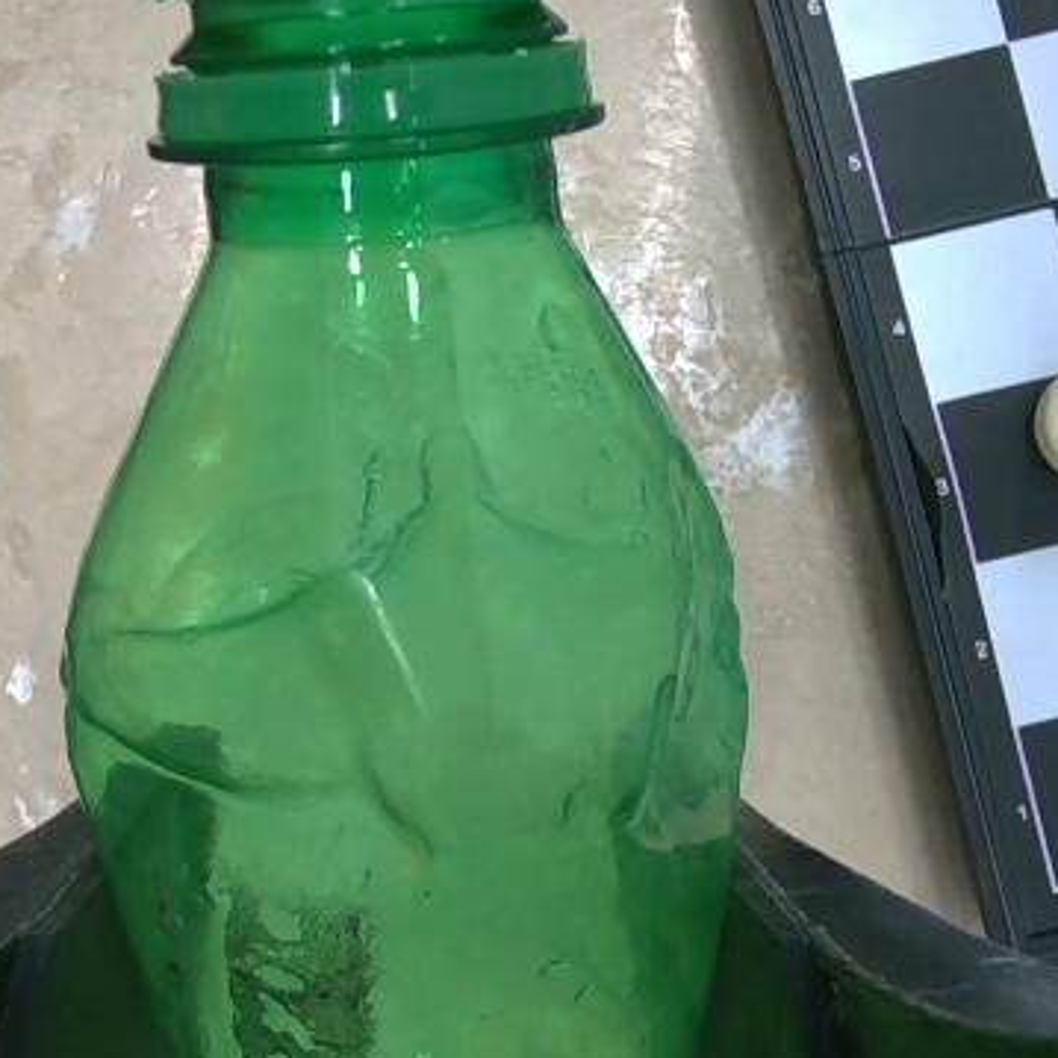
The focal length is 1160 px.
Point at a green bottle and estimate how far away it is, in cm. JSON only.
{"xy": [405, 676], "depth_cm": 7.9}
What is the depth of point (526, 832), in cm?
8.3
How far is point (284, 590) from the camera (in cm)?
8.0
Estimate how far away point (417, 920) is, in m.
0.083
